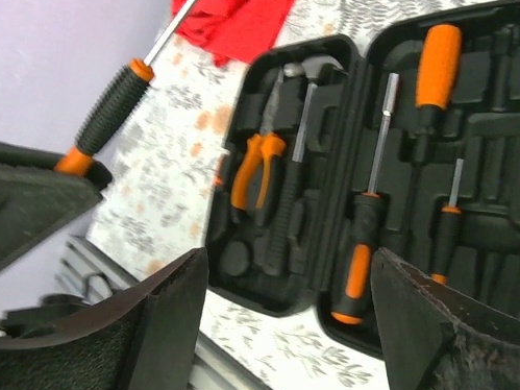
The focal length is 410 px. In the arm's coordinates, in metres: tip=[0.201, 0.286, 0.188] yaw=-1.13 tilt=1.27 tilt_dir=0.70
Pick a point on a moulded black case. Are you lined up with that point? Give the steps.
Moulded black case: at (500, 120)
Where the gripper would land, going straight down: (457, 294)
Gap right in the picture ≈ 0.047 m
Gap up in the picture ≈ 0.115 m
Picture right, in the arm's axes = (cos(yaw), sin(yaw)) = (cos(-1.13), sin(-1.13)) = (0.427, -0.904)
Picture up, in the arm's axes = (-sin(yaw), cos(yaw)) = (0.904, 0.427)
Move = gap right × picture right + gap up × picture up = 0.047 × (0.427, -0.904) + 0.115 × (0.904, 0.427) = (0.124, 0.007) m
Target = tip + move = (0.201, 0.286) + (0.124, 0.007) = (0.325, 0.293) m
Distance to move = √(0.124² + 0.007²) = 0.124 m
Lined up (within 0.02 m)? 0.124 ≥ 0.02, so no
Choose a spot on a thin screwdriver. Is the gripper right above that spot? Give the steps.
Thin screwdriver: at (447, 235)
Where the gripper would land, going straight down: (457, 294)
Gap right in the picture ≈ 0.006 m (as if seen from straight overhead; perspective puts the point's pixel left of the landing spot)
Gap up in the picture ≈ 0.036 m
Picture right, in the arm's axes = (cos(yaw), sin(yaw)) = (cos(-1.13), sin(-1.13)) = (0.427, -0.904)
Picture up, in the arm's axes = (-sin(yaw), cos(yaw)) = (0.904, 0.427)
Move = gap right × picture right + gap up × picture up = 0.006 × (0.427, -0.904) + 0.036 × (0.904, 0.427) = (0.035, 0.010) m
Target = tip + move = (0.201, 0.286) + (0.035, 0.010) = (0.236, 0.296) m
Distance to move = √(0.035² + 0.010²) = 0.036 m
Lined up (within 0.02 m)? 0.036 ≥ 0.02, so no
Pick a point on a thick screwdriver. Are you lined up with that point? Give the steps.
Thick screwdriver: at (123, 94)
Where the gripper would land, going straight down: (457, 294)
Gap right in the picture ≈ -0.046 m
Gap up in the picture ≈ 0.065 m
Picture right, in the arm's axes = (cos(yaw), sin(yaw)) = (cos(-1.13), sin(-1.13)) = (0.427, -0.904)
Picture up, in the arm's axes = (-sin(yaw), cos(yaw)) = (0.904, 0.427)
Move = gap right × picture right + gap up × picture up = -0.046 × (0.427, -0.904) + 0.065 × (0.904, 0.427) = (0.039, 0.069) m
Target = tip + move = (0.201, 0.286) + (0.039, 0.069) = (0.240, 0.355) m
Distance to move = √(0.039² + 0.069²) = 0.079 m
Lined up (within 0.02 m)? 0.079 ≥ 0.02, so no
